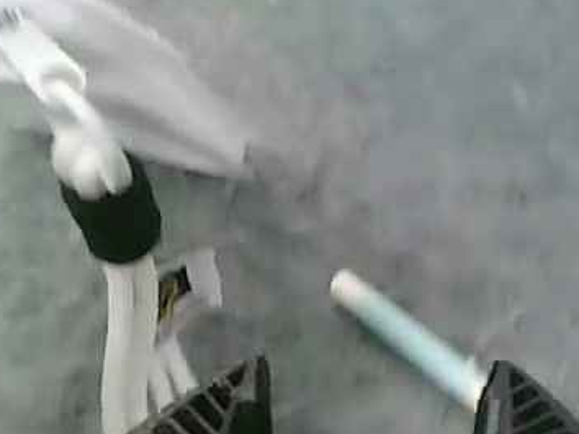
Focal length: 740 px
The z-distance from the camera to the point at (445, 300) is 29.8 cm.
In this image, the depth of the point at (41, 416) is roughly 27.9 cm.
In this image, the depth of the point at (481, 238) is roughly 31.4 cm.
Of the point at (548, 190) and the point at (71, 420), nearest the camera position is the point at (71, 420).
